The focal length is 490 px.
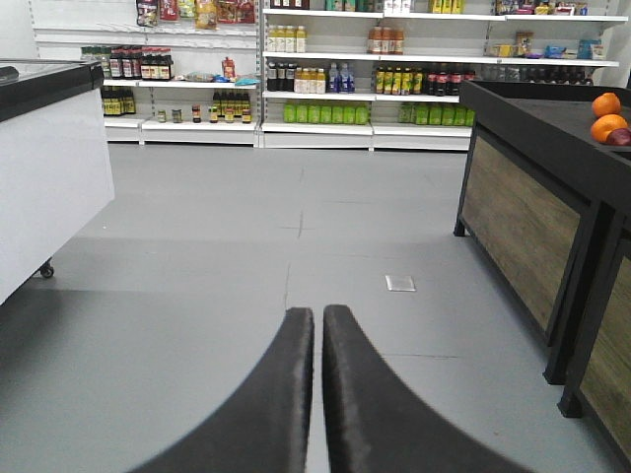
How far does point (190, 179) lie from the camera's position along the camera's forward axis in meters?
3.206

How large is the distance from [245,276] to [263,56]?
8.389 feet

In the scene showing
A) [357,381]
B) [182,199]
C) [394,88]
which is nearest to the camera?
[357,381]

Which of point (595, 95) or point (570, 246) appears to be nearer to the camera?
point (570, 246)

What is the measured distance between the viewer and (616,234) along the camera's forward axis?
1.144 metres

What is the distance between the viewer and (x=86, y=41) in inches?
160.28

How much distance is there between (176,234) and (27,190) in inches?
43.65

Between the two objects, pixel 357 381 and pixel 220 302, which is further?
pixel 220 302

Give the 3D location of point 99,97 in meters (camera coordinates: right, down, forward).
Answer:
(-0.770, -0.447, 1.775)

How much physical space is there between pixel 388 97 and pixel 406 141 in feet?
1.249

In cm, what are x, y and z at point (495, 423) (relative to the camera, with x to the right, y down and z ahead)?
(50.0, 55.6, 135.3)

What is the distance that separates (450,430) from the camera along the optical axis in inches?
2.69

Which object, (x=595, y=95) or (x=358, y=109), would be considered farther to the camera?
(x=358, y=109)

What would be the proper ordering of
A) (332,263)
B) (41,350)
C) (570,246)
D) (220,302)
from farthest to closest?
(332,263)
(220,302)
(41,350)
(570,246)

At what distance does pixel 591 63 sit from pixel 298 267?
306.3 centimetres

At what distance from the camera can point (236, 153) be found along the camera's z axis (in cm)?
382.6

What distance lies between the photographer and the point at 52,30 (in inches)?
158.75

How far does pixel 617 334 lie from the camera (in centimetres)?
112.9

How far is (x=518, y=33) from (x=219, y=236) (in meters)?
3.091

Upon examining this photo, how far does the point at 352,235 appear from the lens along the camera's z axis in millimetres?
2486

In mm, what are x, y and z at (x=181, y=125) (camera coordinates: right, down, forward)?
(-1063, -774, 3971)

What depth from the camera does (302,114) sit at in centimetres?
406.8

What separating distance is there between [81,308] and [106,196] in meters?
0.429
